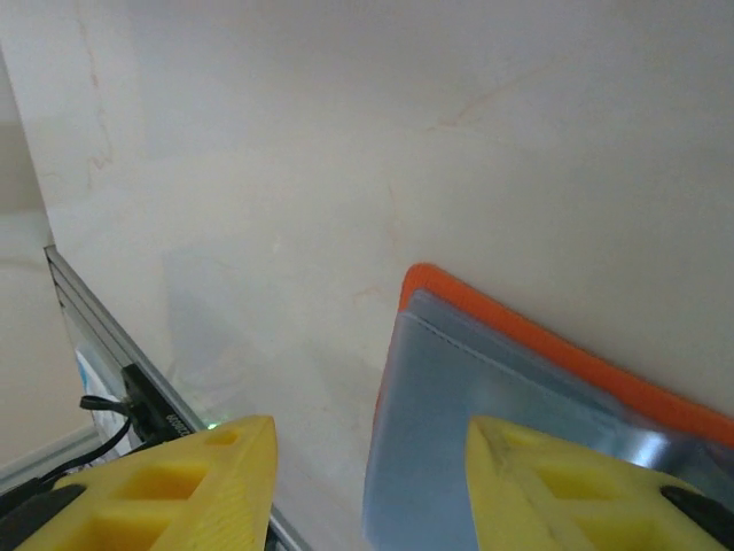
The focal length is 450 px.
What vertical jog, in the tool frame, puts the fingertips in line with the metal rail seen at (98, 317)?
down 148 mm
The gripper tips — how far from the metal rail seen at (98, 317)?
405 mm
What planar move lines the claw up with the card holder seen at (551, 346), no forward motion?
right 39 mm and up 14 mm
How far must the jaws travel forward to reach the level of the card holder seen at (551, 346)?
12 mm
